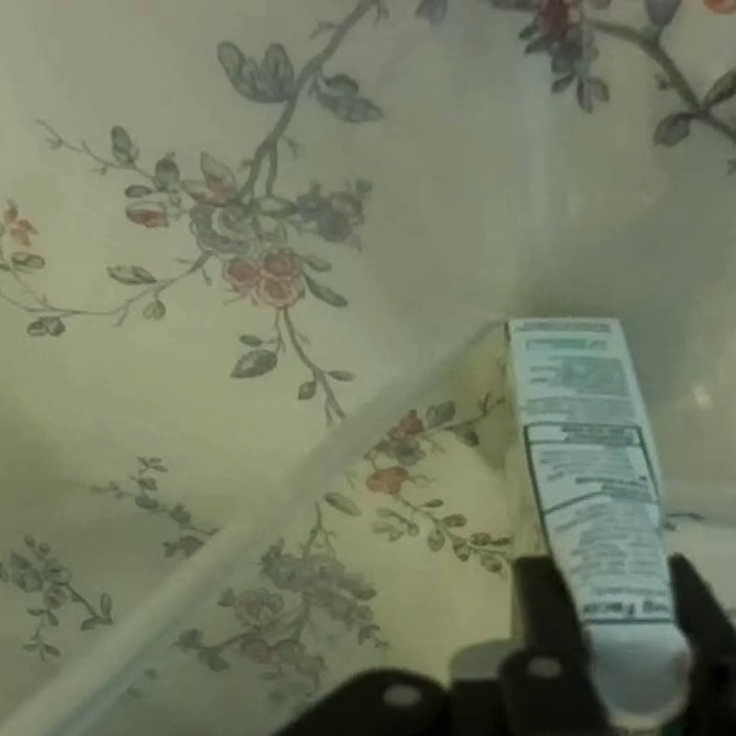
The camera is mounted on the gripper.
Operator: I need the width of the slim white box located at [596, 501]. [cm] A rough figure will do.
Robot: approximately 2 centimetres
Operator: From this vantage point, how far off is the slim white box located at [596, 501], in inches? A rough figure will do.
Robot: approximately 6 inches
